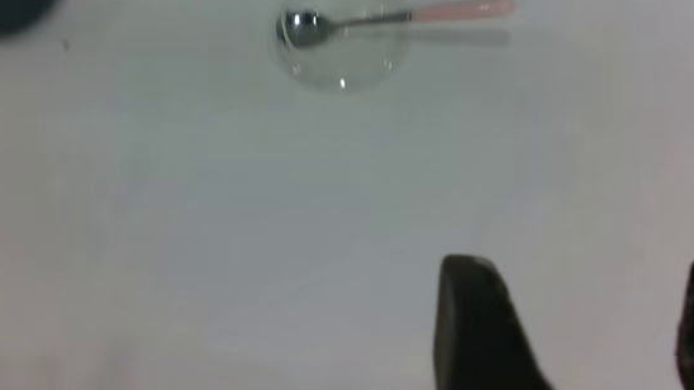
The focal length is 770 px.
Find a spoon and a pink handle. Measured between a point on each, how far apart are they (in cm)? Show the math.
Spoon: pixel (302, 29), depth ≈ 50.6 cm
Pink handle: pixel (495, 6), depth ≈ 49.7 cm
Difference across the image ≈ 12.5 cm
Depth difference = 50.6 − 49.7 = 0.9 cm
Distance = √(difference across the image² + depth difference²) = √(12.5² + 0.9²) = 12.5 cm
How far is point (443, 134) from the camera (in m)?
0.470
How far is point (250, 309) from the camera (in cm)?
44.6
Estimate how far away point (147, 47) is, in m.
0.522
